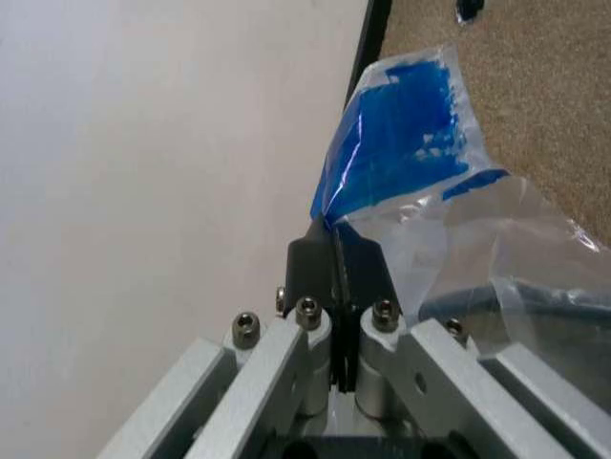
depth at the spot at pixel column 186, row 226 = 13.6 inches
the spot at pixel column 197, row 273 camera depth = 14.2 inches
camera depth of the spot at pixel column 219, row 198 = 14.5 inches
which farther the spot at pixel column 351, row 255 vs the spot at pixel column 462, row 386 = the spot at pixel column 351, row 255
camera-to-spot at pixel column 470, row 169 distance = 5.8 inches
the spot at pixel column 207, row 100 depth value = 13.5 inches
